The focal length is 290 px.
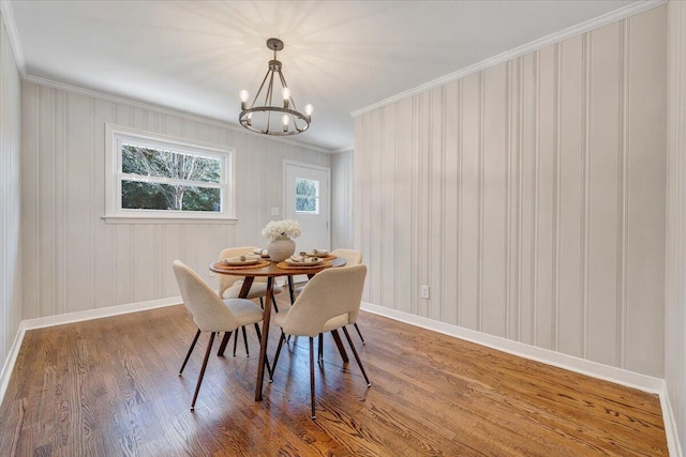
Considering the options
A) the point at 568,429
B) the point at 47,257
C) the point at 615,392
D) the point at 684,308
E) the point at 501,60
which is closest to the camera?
the point at 684,308

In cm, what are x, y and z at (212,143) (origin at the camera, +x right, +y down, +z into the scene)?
(-173, -112, 386)

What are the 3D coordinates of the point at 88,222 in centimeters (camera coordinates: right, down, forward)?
(-264, -7, 302)

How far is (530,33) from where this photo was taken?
2062 millimetres

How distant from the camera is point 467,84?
8.41 ft

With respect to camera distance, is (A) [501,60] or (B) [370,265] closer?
(A) [501,60]

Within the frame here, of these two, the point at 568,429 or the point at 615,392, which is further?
the point at 615,392

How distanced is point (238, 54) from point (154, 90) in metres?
1.29

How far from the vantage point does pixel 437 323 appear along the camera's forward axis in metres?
2.75

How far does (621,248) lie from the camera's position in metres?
1.87

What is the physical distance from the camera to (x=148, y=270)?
11.1 ft

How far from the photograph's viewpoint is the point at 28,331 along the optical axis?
267cm

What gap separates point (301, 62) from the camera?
245cm

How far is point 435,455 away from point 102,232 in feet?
11.9

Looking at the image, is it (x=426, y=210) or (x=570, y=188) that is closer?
(x=570, y=188)

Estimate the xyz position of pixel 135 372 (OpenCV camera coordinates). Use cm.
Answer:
(-141, 99, 199)

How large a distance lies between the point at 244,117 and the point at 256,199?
2.21 meters

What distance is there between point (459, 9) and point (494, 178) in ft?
4.08

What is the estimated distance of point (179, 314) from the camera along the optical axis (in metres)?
3.23

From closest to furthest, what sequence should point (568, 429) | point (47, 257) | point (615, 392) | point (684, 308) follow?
point (684, 308) < point (568, 429) < point (615, 392) < point (47, 257)

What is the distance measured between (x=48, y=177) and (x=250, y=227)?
7.02 feet

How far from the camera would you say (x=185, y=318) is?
10.1ft

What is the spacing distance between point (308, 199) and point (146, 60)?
3.02 meters
